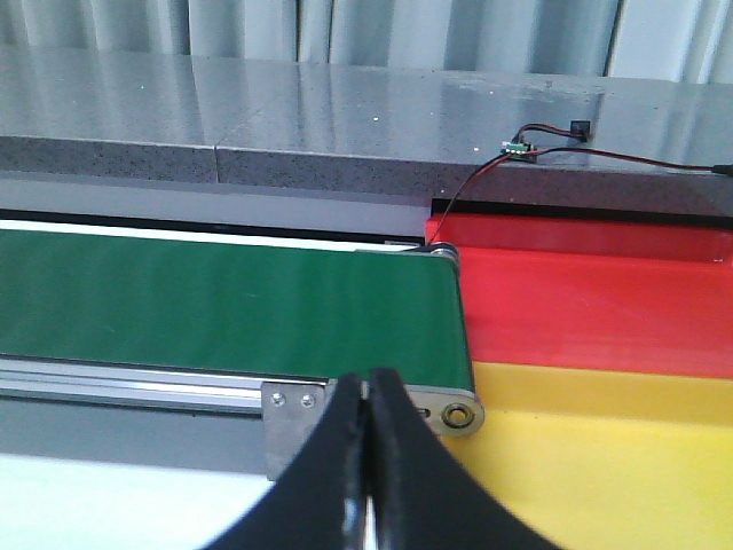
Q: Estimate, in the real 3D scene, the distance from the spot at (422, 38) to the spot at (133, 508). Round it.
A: approximately 106 centimeters
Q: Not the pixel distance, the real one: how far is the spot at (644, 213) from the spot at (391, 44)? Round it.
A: approximately 75 centimeters
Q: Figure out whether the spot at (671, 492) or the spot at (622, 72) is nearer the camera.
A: the spot at (671, 492)
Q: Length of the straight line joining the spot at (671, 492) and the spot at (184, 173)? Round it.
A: approximately 49 centimeters
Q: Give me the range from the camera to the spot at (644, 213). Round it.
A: approximately 57 centimeters
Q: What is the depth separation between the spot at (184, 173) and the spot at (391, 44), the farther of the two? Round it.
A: approximately 58 centimeters
